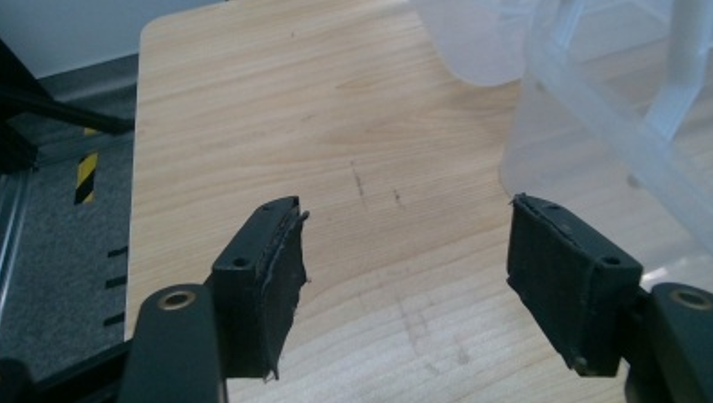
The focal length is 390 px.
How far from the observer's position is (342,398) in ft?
0.611

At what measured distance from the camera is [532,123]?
19.3 cm

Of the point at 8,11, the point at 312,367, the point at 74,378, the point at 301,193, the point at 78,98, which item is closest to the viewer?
the point at 74,378

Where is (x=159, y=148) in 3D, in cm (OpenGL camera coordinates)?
(-14.7, 4.0, -29.4)

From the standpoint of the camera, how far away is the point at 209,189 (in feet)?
0.877

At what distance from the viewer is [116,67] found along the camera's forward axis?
1.308 meters

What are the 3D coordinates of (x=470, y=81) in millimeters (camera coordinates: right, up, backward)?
(87, 91, -294)

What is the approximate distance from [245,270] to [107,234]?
1.085m

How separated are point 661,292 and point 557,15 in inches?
5.34

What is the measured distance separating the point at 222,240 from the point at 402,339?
12.4 cm

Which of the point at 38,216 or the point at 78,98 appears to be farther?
the point at 78,98

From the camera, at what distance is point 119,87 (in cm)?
133.1

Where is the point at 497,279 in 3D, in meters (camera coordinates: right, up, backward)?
(0.077, -0.043, -0.211)

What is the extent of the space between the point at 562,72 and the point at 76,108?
4.231 feet

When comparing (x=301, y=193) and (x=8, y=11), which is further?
(x=8, y=11)

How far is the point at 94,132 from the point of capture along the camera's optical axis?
1194 millimetres

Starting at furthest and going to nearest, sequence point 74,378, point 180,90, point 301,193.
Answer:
point 180,90 → point 301,193 → point 74,378

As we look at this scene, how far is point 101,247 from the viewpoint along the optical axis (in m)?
0.954

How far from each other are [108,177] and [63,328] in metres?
0.416

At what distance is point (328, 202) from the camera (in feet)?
0.827

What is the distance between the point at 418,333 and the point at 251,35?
0.310 meters

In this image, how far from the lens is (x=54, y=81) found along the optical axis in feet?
4.182

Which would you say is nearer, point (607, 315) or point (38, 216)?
point (607, 315)
